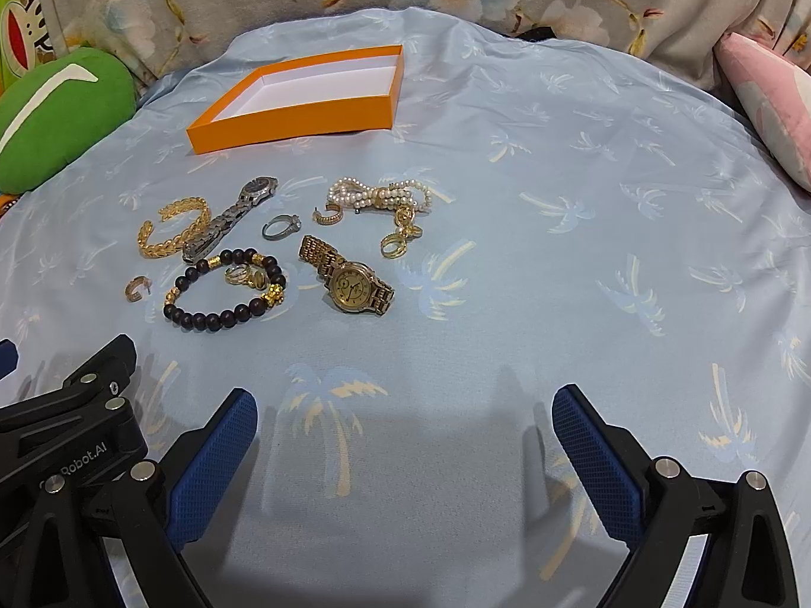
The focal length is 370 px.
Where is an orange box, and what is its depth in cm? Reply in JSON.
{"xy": [372, 77], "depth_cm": 40.0}
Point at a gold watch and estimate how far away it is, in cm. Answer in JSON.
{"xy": [351, 284], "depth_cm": 16.2}
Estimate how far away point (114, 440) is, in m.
0.075
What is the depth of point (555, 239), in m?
0.196
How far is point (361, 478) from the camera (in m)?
0.115
